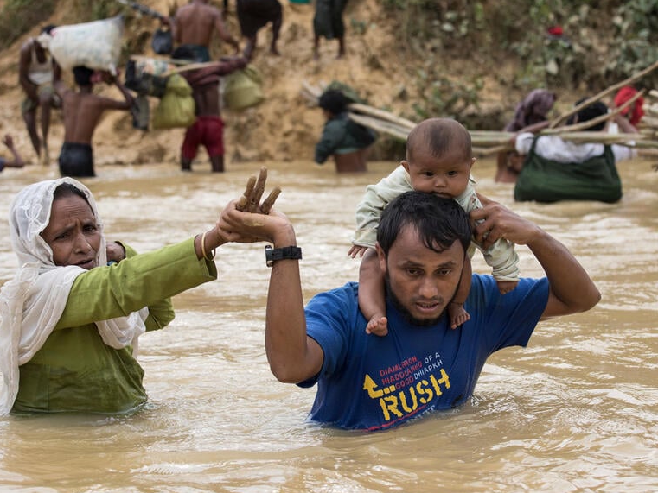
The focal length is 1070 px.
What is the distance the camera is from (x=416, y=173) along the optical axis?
308cm

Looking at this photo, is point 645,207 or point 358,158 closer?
point 645,207

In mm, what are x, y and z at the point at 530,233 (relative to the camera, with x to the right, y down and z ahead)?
(536, -35, 2830)

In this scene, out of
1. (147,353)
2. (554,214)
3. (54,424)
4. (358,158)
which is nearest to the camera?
(54,424)

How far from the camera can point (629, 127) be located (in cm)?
907

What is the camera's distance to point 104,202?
9.12 meters

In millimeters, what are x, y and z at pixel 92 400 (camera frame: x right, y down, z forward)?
(-709, 462, 3231)

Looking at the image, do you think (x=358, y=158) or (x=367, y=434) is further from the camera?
(x=358, y=158)

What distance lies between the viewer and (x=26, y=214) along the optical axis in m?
3.02

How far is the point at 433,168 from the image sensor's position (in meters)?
3.03

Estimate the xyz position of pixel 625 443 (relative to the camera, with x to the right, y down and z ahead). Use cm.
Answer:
(77, 51, 275)

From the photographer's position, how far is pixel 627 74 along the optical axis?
44.5ft

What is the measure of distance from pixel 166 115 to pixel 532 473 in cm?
889

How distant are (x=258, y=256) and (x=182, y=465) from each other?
3.81m

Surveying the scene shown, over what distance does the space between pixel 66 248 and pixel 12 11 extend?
1454 cm

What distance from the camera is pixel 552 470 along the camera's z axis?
2.54 metres

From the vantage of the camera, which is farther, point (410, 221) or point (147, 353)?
point (147, 353)

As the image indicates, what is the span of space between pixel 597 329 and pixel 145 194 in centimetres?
594

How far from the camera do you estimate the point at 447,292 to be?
276 cm

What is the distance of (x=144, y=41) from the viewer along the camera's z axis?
14.5 meters

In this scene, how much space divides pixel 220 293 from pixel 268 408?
2041 mm

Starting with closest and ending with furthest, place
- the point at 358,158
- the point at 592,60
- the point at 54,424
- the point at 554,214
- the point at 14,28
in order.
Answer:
the point at 54,424 < the point at 554,214 < the point at 358,158 < the point at 592,60 < the point at 14,28

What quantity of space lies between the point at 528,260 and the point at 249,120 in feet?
26.4
